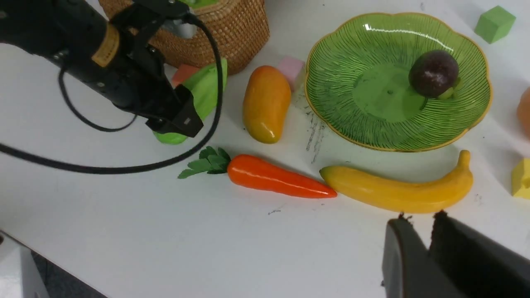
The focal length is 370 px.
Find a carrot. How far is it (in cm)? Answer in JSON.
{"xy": [254, 174], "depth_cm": 47.9}
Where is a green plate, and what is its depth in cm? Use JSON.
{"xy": [363, 98], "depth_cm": 55.5}
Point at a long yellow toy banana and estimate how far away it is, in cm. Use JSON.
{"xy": [396, 195], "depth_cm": 44.3}
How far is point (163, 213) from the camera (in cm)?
50.9
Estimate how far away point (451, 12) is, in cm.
62.2
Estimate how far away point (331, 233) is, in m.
0.464
